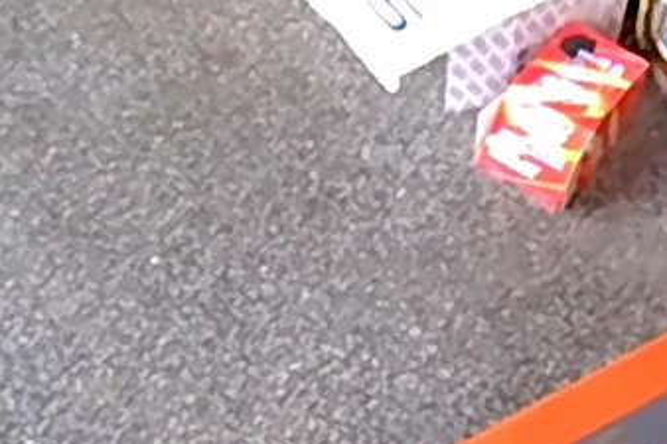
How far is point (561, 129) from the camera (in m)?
0.753
